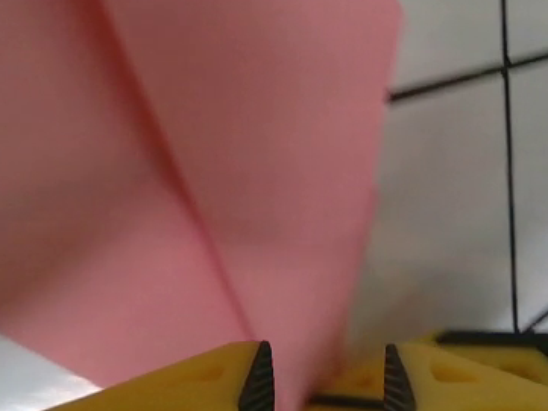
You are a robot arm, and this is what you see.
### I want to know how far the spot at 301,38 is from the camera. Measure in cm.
13.7

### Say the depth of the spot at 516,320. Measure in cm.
21.9

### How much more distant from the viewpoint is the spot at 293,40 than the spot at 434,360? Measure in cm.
5.3

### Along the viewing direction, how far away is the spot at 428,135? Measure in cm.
17.1

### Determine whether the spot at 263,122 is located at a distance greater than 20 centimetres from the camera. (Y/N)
N

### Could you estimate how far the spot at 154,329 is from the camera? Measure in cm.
12.9

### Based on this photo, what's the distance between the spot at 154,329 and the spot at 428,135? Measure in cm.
9.3

